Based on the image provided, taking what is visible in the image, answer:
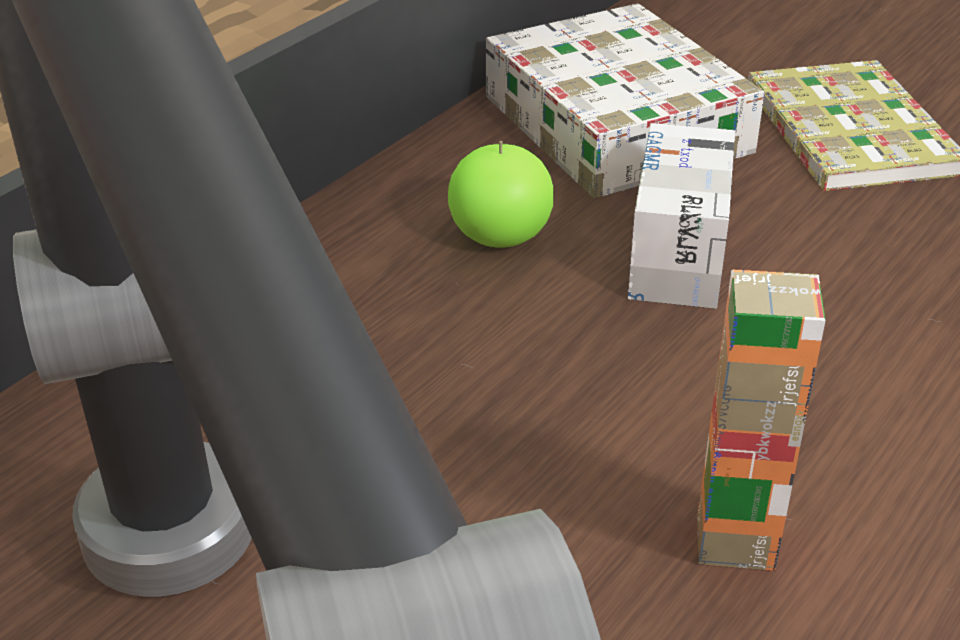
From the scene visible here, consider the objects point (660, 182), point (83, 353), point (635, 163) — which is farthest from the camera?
point (635, 163)

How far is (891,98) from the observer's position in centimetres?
117.6

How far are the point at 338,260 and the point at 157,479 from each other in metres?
0.333

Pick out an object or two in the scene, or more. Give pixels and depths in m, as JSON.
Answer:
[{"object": "book", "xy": [855, 125], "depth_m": 1.136}]

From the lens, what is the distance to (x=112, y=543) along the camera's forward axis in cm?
72.6

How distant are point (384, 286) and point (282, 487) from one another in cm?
61.4

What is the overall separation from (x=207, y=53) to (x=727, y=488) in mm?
404

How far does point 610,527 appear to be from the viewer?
0.779 metres

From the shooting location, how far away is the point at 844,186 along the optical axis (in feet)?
3.558

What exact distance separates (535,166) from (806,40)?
46.9cm

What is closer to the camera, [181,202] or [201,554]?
[181,202]

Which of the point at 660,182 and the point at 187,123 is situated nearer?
the point at 187,123

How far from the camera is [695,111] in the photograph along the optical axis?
3.510ft

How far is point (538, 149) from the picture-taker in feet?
3.739

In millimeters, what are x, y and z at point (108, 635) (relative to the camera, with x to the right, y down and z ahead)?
(-209, 178, 718)

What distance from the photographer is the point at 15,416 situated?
2.834ft

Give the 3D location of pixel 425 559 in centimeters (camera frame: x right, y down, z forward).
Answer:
(-1.5, 6.7, 35.6)

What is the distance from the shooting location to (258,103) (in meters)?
0.987
